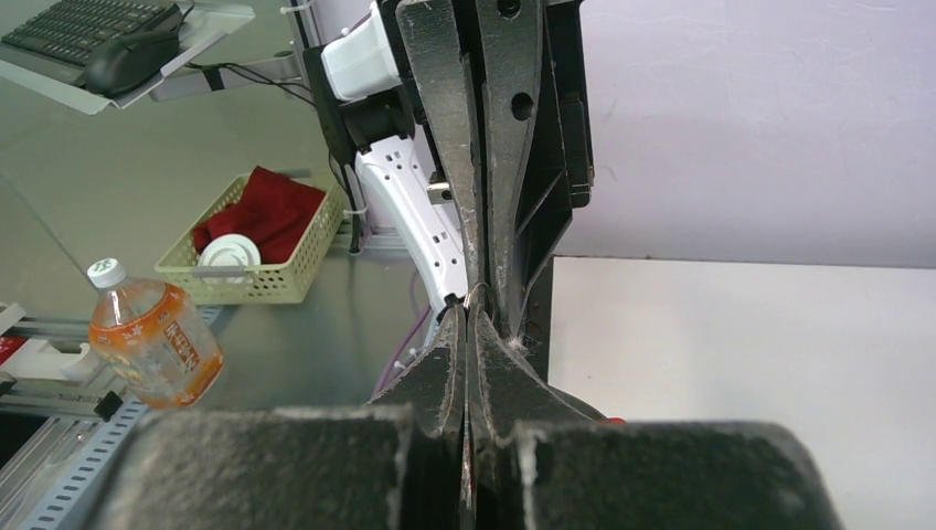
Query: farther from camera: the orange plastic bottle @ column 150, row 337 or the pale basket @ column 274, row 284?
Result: pale basket
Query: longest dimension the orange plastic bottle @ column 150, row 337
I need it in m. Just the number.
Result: 0.193
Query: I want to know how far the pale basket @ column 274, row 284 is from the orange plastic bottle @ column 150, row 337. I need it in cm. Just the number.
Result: 19.5
